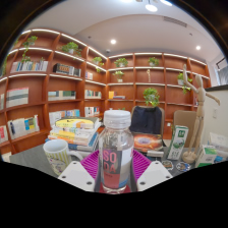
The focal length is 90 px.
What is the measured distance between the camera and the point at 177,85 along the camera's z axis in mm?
1617

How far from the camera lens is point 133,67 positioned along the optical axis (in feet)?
6.515

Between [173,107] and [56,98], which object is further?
[173,107]

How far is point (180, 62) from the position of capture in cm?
152.5

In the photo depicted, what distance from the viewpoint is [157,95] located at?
1.908 meters

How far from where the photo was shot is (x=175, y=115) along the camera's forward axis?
28.92 inches

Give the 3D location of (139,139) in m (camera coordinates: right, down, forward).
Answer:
(0.102, 0.111, 0.352)

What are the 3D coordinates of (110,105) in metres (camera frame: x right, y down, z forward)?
(-0.122, -0.241, 2.626)

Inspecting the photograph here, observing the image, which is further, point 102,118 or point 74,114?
point 102,118

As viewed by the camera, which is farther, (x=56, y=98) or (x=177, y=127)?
(x=56, y=98)

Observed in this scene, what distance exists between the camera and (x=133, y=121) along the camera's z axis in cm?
89.3

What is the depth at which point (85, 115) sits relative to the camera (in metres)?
1.978

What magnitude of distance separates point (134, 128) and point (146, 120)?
0.139 m

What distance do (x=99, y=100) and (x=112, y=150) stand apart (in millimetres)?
2509

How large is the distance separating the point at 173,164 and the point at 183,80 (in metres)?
2.002

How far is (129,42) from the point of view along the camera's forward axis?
1.565m

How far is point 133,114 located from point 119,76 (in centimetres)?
172.6
